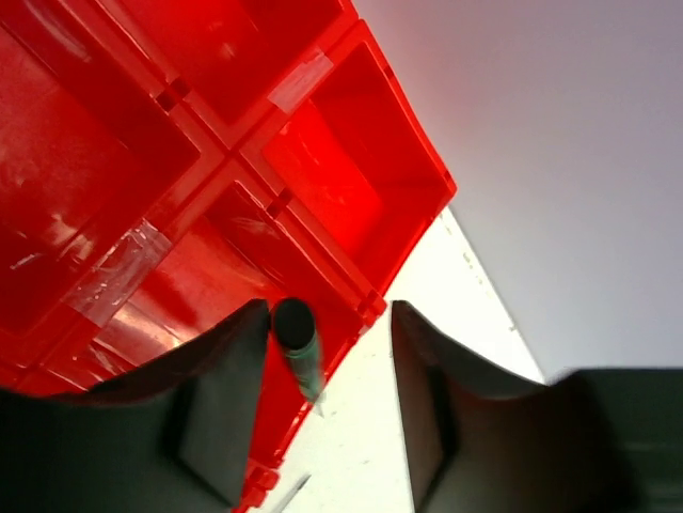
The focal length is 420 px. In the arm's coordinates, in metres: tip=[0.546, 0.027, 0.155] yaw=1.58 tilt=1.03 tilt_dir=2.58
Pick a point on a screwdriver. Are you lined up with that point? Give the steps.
Screwdriver: at (297, 344)
Going straight down, the gripper lands at: (177, 275)
Error right in the picture ≈ -0.024 m, ignoring height (the point only appears right of the landing spot because of the viewpoint)
Error up in the picture ≈ -0.006 m
Picture right, in the arm's axes = (cos(yaw), sin(yaw)) = (cos(1.58), sin(1.58)) = (-0.009, 1.000)
Picture up, in the arm's axes = (-sin(yaw), cos(yaw)) = (-1.000, -0.009)
Move = error right × picture right + error up × picture up = -0.024 × (-0.009, 1.000) + (-0.006) × (-1.000, -0.009) = (0.006, -0.024) m
Target = tip + move = (0.546, 0.027) + (0.006, -0.024) = (0.552, 0.003) m
Distance to move = √(0.006² + (-0.024)²) = 0.025 m
Lined up (within 0.02 m)? 0.025 ≥ 0.02, so no
